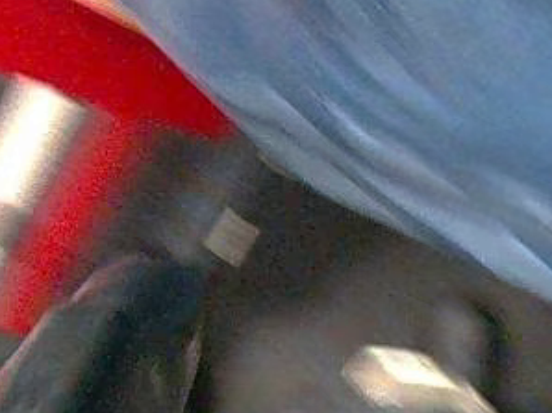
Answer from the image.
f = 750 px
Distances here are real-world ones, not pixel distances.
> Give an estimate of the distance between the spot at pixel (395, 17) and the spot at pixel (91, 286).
about 0.095 m
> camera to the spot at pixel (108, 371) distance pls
about 0.070 m
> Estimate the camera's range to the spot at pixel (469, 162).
about 0.195 m
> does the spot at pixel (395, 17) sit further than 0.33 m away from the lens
no
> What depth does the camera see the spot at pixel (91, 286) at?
about 0.082 m
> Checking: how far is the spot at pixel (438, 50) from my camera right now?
about 0.153 m
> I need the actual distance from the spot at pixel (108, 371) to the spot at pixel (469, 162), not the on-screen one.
about 0.145 m
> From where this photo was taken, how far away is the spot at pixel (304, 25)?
about 0.185 m
